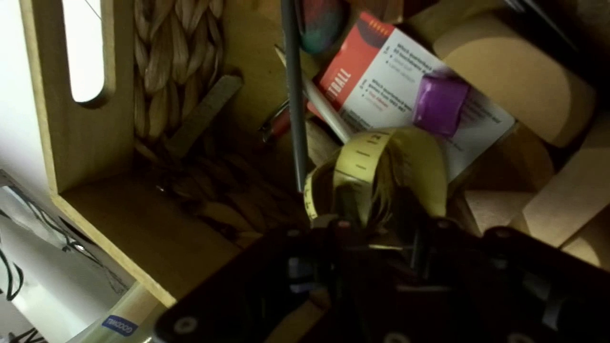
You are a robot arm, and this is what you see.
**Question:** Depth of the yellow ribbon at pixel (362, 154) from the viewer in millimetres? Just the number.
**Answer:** 152

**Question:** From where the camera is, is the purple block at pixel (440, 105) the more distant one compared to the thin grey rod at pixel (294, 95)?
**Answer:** No

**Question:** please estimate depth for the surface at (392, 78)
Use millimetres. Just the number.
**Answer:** 180

